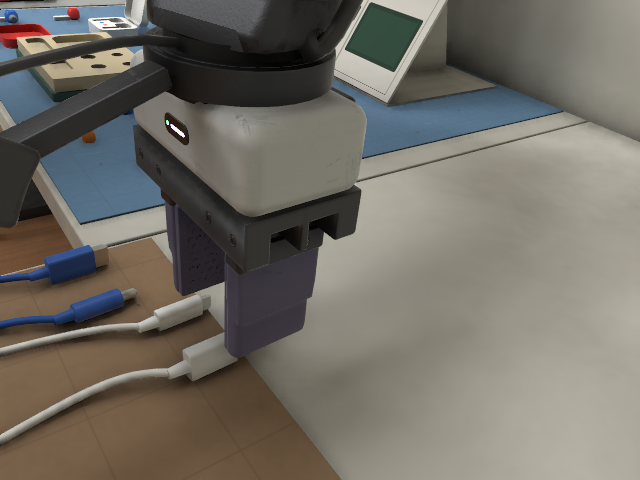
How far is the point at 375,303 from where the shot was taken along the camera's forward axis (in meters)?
0.345

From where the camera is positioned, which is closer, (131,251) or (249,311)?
(249,311)

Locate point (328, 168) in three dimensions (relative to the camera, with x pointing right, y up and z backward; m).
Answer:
(0.003, 0.025, -0.198)

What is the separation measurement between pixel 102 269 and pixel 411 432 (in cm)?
20.5

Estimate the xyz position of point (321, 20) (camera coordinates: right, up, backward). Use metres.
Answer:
(0.001, 0.073, -0.188)

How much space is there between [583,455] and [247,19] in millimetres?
243

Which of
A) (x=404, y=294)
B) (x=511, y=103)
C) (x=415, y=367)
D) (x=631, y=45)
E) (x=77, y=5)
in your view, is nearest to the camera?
(x=415, y=367)

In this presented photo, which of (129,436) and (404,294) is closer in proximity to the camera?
(129,436)

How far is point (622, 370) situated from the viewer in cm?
31.8

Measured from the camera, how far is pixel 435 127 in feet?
1.949

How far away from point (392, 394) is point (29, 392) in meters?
0.174

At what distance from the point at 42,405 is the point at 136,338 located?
56mm

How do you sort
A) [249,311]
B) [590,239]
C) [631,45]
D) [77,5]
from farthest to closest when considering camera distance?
[77,5] > [631,45] > [590,239] > [249,311]

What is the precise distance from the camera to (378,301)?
347 millimetres

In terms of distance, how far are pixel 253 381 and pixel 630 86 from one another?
560 mm

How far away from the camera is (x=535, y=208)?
1.541ft

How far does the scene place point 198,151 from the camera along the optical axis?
19.9 cm

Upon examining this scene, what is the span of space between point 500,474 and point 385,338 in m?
0.094

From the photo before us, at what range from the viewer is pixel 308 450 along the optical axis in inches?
9.91

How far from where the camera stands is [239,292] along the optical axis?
0.732 ft

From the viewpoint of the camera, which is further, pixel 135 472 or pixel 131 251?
pixel 131 251

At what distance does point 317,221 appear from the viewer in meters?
0.228

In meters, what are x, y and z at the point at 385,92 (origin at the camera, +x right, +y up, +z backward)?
(0.073, 0.165, -0.631)
